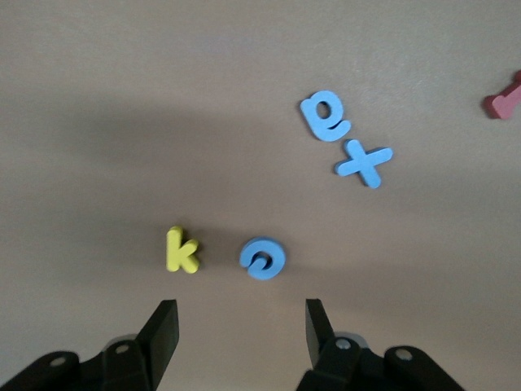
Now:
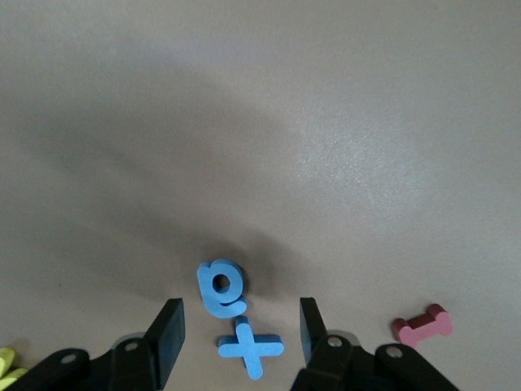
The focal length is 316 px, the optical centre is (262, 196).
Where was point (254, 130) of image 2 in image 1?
out of view
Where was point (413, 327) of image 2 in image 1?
[505, 95]
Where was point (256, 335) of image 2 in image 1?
[364, 152]
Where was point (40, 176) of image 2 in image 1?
[153, 73]
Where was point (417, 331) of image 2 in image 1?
[510, 97]
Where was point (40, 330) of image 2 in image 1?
[193, 203]
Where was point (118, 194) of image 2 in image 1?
[217, 65]
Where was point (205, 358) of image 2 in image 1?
[328, 186]
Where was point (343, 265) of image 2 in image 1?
[422, 61]
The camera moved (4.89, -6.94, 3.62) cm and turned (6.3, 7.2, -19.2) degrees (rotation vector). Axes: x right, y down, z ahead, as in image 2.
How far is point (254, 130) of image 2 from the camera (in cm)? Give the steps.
Same point in image 1: out of view, so can't triangulate
Estimated depth ≈ 16.6 cm
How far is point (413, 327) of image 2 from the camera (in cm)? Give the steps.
Same point in image 1: (505, 95)
Lens distortion: small
Corrected for the turn = (505, 95) rotated by (-6.3, -7.2, 19.2) degrees = (457, 208)
Shift in y = 208 - 327 = -119 px
Pixels from centre = 208 - 196 = 12 px
Depth = (focal length × move down - pixels from centre × move ahead) / shift = (316 × (-6.94) - 12 × 3.62) / (-119) = (-2193.04 - 43.44) / (-119) = -2236.48 / (-119) = 18.8 cm
